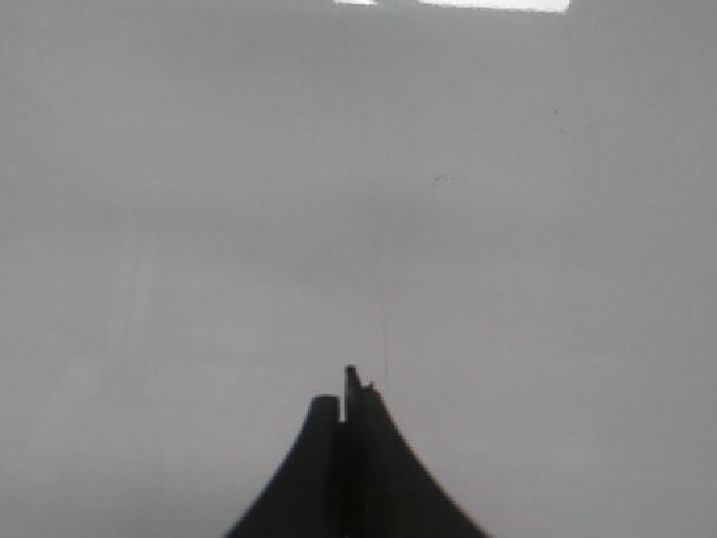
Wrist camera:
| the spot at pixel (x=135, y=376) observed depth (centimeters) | 32.9 |
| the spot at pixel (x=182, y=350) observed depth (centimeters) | 32.2 |
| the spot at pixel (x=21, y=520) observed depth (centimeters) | 36.2 |
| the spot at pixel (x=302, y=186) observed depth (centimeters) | 31.6 |
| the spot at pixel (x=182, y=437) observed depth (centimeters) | 33.5 |
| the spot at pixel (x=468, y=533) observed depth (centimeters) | 7.3 |
